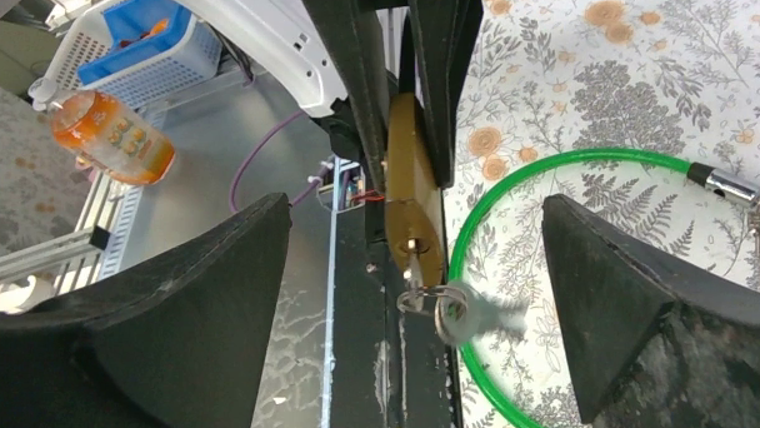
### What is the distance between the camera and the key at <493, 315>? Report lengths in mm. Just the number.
499

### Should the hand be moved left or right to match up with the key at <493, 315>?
right

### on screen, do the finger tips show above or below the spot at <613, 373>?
above

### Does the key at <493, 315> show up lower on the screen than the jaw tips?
yes

